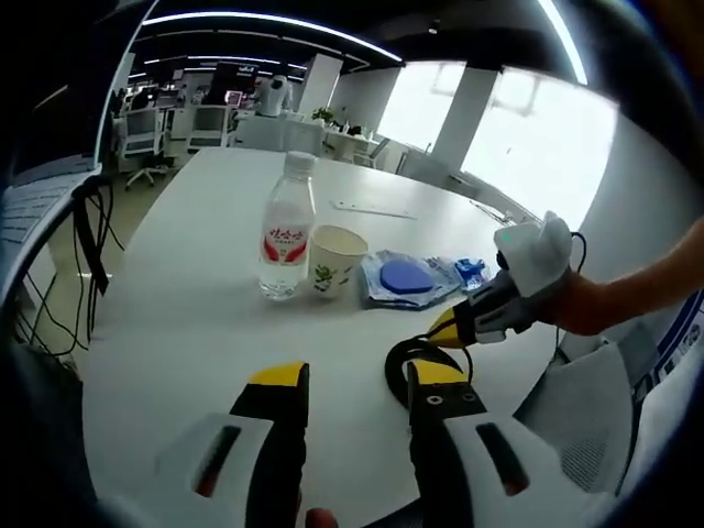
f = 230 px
Q: Let me know how far beyond point (x=309, y=142) point (x=528, y=152) sits along the viewing direction.
a) 2.06 meters b) 9.77 meters c) 0.94 meters d) 4.48 meters
A: c)
Q: Let me know how far beyond point (x=308, y=314) point (x=176, y=213) sits along the viewing direction.
a) 0.06 meters b) 0.02 meters c) 0.03 meters d) 0.13 meters
A: a)
Q: Let me know how far beyond point (x=375, y=441) point (x=483, y=143) sits along the viewing direction.
a) 0.54 meters b) 1.13 meters c) 4.90 meters d) 2.36 meters
A: d)
Q: Can you measure point (x=528, y=152) to point (x=308, y=314)?
a) 3.11 meters b) 6.25 meters c) 1.54 meters d) 12.59 meters
A: a)
